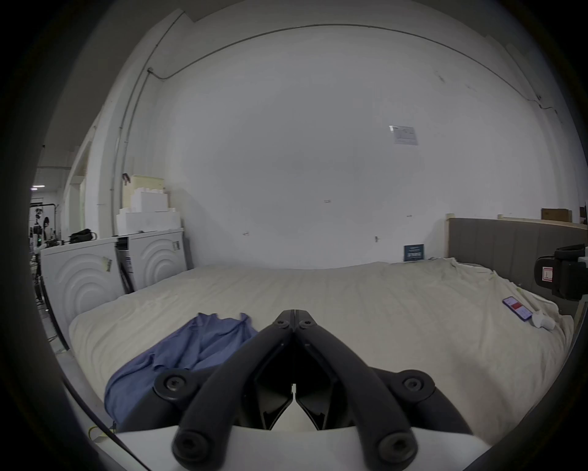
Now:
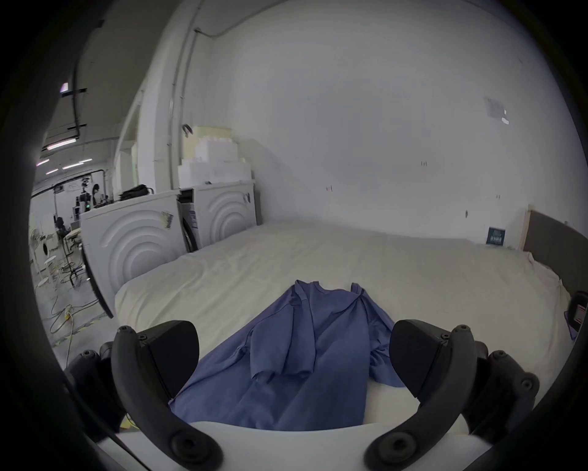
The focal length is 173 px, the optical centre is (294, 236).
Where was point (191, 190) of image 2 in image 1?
[126, 238]
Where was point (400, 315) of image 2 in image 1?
hidden
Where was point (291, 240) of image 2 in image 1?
[209, 282]
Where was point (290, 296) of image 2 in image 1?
[191, 324]
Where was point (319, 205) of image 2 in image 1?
[239, 248]
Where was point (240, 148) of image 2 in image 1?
[172, 197]
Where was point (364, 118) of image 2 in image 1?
[274, 167]
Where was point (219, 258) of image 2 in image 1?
[148, 298]
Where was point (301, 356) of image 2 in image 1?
[187, 362]
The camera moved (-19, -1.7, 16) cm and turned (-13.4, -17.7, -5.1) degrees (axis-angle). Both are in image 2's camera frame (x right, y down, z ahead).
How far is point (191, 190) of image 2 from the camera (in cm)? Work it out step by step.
Match in image 1: (126, 238)
Lens distortion: too large to triangulate
Depth: about 88.1 cm
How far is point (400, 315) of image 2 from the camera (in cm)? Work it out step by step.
Match in image 1: hidden, so can't triangulate
Depth: about 35.0 cm
